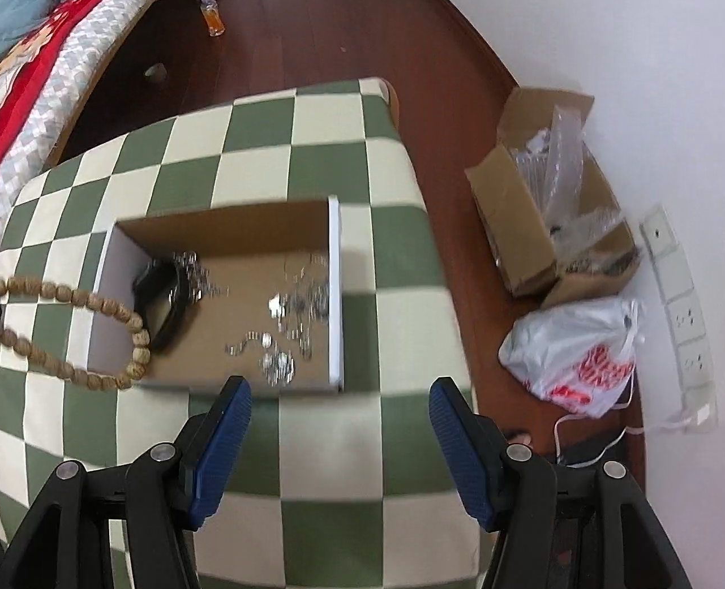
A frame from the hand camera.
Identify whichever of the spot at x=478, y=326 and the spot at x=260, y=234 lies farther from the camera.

The spot at x=478, y=326

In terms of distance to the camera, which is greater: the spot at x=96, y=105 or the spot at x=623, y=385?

The spot at x=96, y=105

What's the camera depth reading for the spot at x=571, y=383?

54.5 cm

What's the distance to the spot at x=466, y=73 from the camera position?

101.9 cm

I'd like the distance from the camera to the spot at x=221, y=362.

25.4 cm

